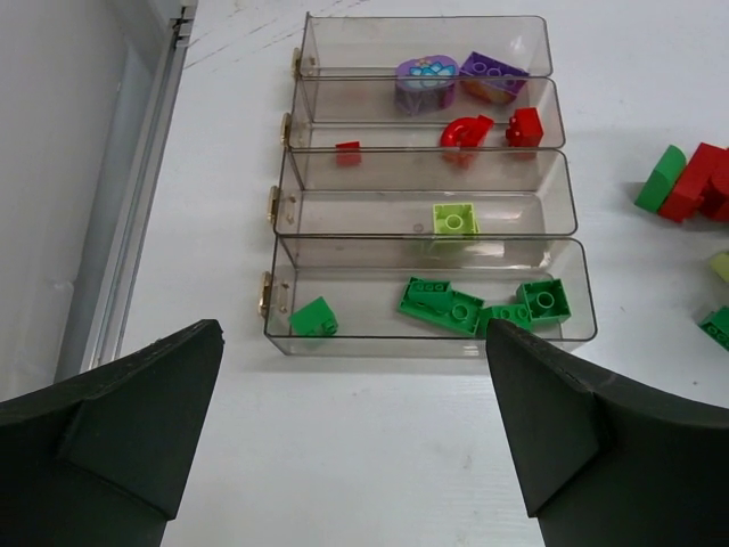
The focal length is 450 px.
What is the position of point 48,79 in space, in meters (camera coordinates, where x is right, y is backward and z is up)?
(-0.314, -0.434, 0.197)

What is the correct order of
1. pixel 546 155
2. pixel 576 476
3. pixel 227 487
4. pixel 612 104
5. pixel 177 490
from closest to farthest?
pixel 576 476 < pixel 177 490 < pixel 227 487 < pixel 546 155 < pixel 612 104

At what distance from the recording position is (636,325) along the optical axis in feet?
1.17

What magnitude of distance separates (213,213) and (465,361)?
0.865ft

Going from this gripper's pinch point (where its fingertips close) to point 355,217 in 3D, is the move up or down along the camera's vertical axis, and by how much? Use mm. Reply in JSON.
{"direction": "up", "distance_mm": 74}

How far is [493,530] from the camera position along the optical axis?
30.6 cm

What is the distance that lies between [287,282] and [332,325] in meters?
0.06

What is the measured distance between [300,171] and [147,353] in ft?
1.00

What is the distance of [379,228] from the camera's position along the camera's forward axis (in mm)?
403

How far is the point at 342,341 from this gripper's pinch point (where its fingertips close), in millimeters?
168

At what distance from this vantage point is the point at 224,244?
0.40 metres

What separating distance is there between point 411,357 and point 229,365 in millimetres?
147

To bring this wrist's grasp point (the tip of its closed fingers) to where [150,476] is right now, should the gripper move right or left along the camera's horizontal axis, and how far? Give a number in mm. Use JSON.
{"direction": "left", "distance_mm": 45}

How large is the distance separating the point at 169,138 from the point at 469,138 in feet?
0.99

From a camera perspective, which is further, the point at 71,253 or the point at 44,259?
the point at 71,253

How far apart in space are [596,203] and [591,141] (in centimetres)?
7.0

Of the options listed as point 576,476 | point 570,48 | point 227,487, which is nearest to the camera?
point 576,476

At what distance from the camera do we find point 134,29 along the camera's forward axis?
59.3 centimetres

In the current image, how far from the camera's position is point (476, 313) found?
1.167 ft

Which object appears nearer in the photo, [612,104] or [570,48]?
[612,104]

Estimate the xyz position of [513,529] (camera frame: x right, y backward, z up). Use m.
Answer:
(0.101, -0.306, -0.173)

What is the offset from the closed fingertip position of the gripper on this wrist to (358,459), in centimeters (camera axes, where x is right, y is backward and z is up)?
(-0.1, -17.8, -11.6)

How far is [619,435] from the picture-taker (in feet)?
0.23

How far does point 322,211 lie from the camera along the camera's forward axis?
41.2cm

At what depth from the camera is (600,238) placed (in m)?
0.39

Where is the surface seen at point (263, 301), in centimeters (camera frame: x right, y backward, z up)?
(-7.8, -33.3, -1.6)

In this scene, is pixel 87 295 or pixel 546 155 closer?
pixel 546 155
